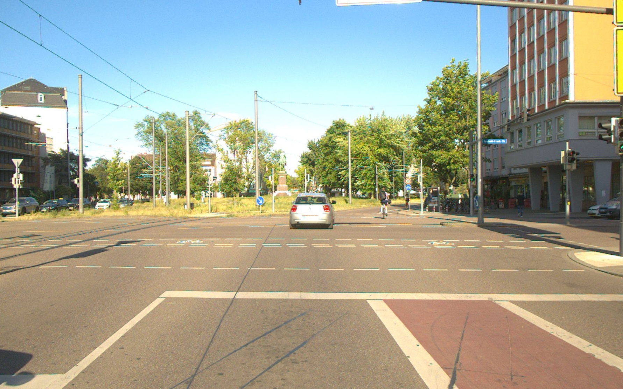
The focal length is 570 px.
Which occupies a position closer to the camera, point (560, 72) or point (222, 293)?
point (222, 293)

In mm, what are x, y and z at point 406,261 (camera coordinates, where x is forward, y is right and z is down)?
(12406, 2081, 1410)

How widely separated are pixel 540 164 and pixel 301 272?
48.9 metres

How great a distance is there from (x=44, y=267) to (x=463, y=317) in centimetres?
837

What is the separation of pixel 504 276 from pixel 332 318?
4.86 m

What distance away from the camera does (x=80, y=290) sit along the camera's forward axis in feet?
27.8

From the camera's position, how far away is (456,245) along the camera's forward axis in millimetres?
15858

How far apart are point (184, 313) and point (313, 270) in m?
4.25

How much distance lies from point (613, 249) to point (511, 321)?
928 centimetres

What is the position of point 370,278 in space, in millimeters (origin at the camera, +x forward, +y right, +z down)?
(10112, 1058, 1427)

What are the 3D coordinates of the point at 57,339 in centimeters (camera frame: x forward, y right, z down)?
(589, -266, 144)

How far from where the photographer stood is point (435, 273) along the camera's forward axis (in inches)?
431

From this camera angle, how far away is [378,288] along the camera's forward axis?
9108 millimetres

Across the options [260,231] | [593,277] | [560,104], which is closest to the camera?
[593,277]

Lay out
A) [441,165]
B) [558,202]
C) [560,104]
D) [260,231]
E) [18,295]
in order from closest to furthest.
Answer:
[18,295]
[260,231]
[560,104]
[558,202]
[441,165]

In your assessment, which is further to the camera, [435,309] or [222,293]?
[222,293]

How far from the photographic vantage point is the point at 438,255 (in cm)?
1365

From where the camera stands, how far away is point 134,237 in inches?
757

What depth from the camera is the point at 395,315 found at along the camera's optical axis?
23.4ft

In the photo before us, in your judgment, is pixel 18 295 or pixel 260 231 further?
pixel 260 231

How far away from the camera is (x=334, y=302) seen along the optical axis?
7.96 metres

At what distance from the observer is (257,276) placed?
33.6ft

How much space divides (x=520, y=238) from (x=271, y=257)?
927 cm
